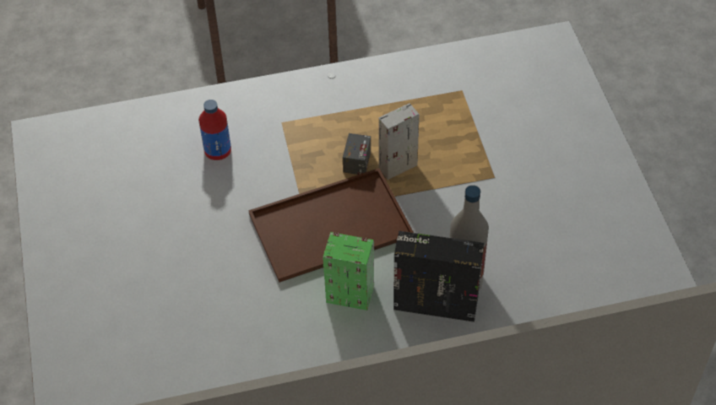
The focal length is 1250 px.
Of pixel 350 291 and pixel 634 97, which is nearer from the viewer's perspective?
pixel 350 291

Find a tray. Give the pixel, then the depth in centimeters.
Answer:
(322, 213), 272.6 centimeters

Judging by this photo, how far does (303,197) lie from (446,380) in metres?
0.552

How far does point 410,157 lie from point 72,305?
795 mm

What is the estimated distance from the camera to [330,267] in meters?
2.481

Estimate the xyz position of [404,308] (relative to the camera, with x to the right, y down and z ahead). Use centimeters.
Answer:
(9.6, 21.7, 256.3)

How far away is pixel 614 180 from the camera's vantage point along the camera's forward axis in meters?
2.774

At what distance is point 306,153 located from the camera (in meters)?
2.834

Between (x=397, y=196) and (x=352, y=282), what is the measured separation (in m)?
0.321

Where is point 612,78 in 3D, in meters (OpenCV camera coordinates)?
(0.836, -0.406, 4.108)

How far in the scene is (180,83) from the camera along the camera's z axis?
4125 mm

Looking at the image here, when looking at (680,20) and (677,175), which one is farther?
(680,20)

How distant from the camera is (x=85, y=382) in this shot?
2484mm

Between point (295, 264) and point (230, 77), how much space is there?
1619 mm

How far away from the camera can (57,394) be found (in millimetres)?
2468

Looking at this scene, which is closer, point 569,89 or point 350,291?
point 350,291

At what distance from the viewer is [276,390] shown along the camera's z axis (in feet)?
7.639

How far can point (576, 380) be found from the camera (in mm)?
2579
